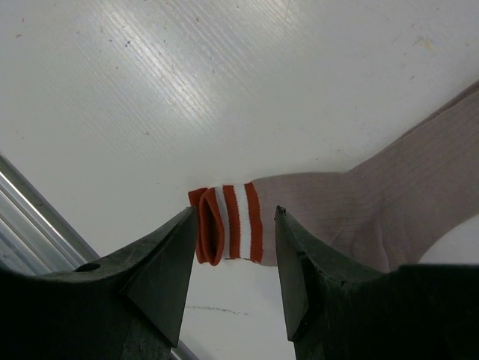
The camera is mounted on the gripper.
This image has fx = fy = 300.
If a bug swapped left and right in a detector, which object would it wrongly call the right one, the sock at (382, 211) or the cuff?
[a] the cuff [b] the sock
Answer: a
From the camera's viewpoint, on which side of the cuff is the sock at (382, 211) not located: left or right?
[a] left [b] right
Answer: a
